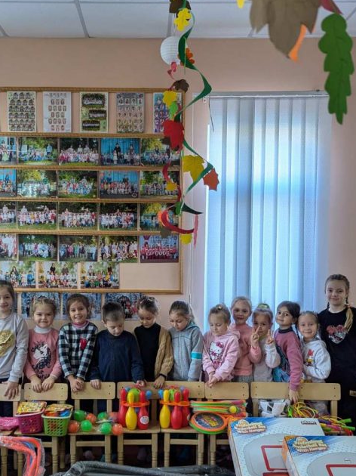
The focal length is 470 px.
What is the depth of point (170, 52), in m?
2.471
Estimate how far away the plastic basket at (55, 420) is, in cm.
293.6
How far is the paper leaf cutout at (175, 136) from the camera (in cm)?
213.5
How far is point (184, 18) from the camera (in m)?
1.867
